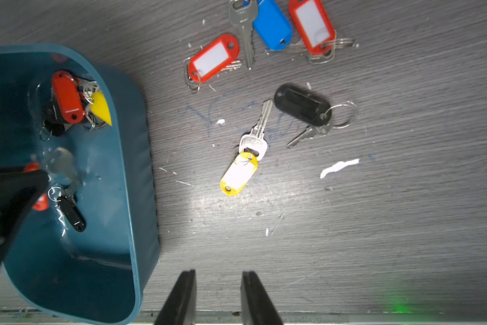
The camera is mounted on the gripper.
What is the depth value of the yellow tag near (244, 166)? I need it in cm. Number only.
21.4

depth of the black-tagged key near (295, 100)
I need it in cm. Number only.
19.0

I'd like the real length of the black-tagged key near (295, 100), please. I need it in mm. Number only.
49

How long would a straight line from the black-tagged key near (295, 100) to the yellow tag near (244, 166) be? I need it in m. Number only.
0.071

